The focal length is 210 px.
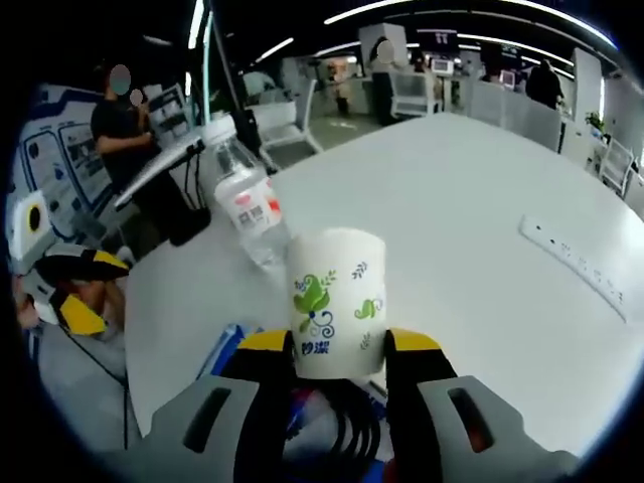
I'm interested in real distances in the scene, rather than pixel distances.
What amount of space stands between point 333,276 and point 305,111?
134.5 centimetres

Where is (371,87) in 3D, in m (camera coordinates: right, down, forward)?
(0.658, -2.503, 2.916)

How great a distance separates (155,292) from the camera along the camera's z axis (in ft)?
0.809

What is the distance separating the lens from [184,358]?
167 millimetres

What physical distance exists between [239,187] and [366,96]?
3.903 m

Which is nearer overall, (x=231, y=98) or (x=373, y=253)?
(x=373, y=253)

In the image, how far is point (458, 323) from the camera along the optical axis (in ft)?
0.522

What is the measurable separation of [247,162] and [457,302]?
0.775 feet

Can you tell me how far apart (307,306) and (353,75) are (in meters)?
4.788

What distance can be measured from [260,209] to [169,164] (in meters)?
0.262

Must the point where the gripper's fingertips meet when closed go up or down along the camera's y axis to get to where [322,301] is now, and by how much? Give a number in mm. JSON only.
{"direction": "up", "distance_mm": 23}

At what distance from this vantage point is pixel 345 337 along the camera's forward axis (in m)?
0.092

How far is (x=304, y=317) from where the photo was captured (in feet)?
0.332

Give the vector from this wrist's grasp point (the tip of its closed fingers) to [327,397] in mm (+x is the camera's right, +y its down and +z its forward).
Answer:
(-15, 71, 2)

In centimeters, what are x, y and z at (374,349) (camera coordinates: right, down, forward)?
(2.1, 5.8, 9.5)

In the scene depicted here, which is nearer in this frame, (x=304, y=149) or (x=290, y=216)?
(x=290, y=216)

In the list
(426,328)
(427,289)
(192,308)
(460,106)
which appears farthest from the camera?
(460,106)

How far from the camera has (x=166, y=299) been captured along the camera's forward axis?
0.768ft

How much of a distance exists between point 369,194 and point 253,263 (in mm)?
200

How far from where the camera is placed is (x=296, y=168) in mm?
449

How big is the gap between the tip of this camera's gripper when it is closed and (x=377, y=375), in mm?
65

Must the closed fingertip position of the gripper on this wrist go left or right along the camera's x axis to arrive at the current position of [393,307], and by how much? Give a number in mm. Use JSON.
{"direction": "right", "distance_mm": 46}

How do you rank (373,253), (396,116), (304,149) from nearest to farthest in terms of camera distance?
(373,253) → (304,149) → (396,116)

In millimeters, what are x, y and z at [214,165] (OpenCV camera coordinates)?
(-103, -61, 159)

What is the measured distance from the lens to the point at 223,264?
0.881 feet

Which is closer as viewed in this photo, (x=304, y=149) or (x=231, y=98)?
(x=231, y=98)

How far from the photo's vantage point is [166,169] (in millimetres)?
284
